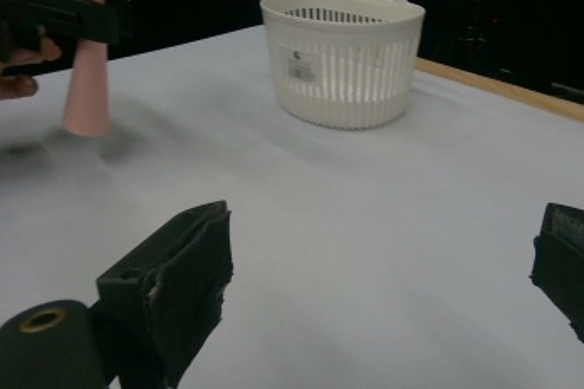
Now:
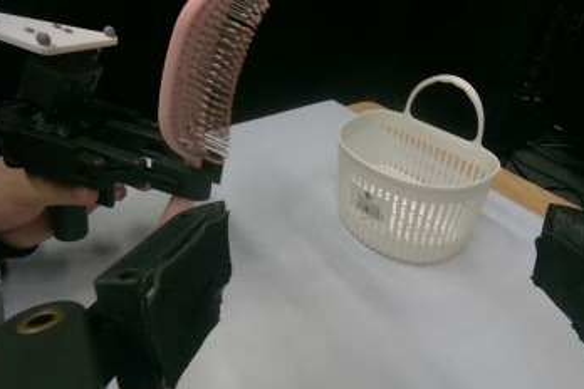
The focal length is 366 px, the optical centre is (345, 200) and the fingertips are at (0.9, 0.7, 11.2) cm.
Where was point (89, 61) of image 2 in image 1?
out of view
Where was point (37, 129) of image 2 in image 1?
out of view
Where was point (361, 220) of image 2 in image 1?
[296, 90]
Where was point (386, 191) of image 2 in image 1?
[313, 43]
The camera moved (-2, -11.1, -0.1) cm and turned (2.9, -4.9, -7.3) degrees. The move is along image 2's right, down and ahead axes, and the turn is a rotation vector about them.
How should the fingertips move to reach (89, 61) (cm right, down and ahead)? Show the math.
In image 1: out of view, so can't triangulate
Depth ≈ 25.1 cm
Right of the camera ≈ -17.7 cm
Down from the camera ≈ -9.7 cm
From the fingertips = (right, down, depth) − fingertips = (-17.7, -9.7, 25.1) − (0.9, 0.7, 11.2) = (-18.6, -10.4, 13.9) cm
If I closed now, would that point be between the fingertips? no
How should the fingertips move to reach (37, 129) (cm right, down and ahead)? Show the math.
In image 1: out of view, so can't triangulate
Depth ≈ 22.3 cm
Right of the camera ≈ -18.9 cm
Down from the camera ≈ -4.4 cm
From the fingertips = (right, down, depth) − fingertips = (-18.9, -4.4, 22.3) − (0.9, 0.7, 11.2) = (-19.8, -5.1, 11.1) cm
If I closed now, would that point be between the fingertips? no
